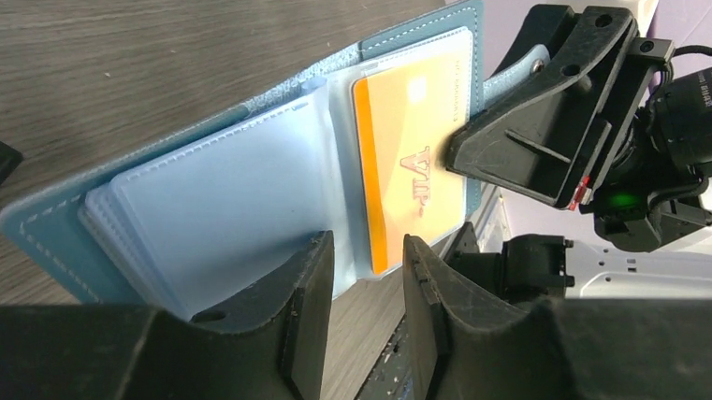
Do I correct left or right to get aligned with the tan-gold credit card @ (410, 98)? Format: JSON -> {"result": "right"}
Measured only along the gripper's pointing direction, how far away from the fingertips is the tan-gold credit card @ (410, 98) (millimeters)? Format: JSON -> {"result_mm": 35}
